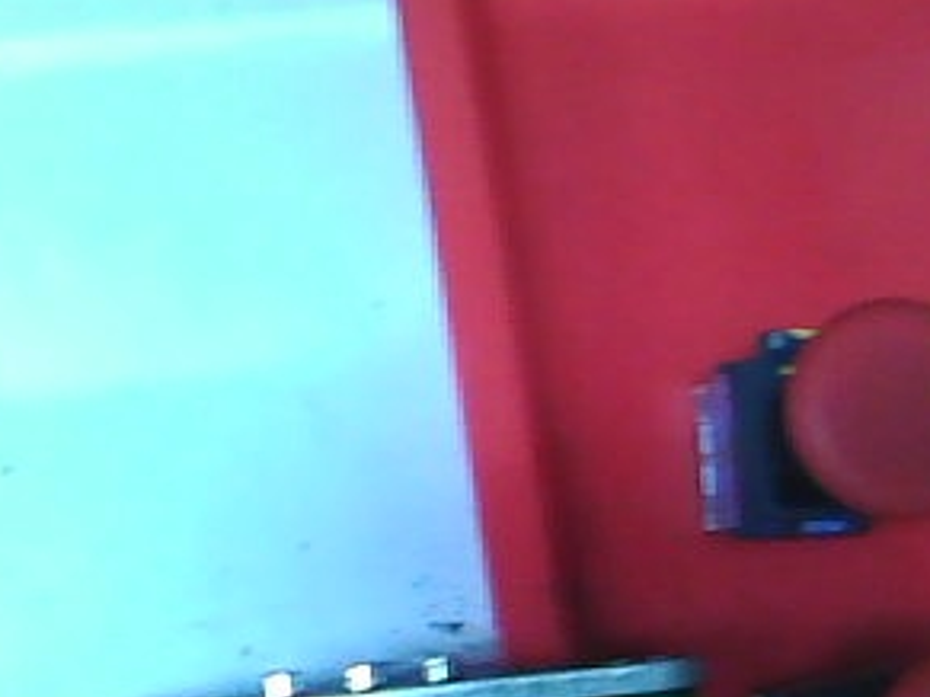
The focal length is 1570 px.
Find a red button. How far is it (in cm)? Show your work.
Location: (896, 394)
Endpoints: (898, 298), (898, 516)
Size in pixels = 516 - 298 = 218 px
Physical size: about 3.8 cm
Distance from the camera = focal length * physical size / size in pixels = 1570 * 3.8 / 218 = 27.4 cm
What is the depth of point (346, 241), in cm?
34.9
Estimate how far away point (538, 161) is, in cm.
35.0
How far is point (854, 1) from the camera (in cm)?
35.5
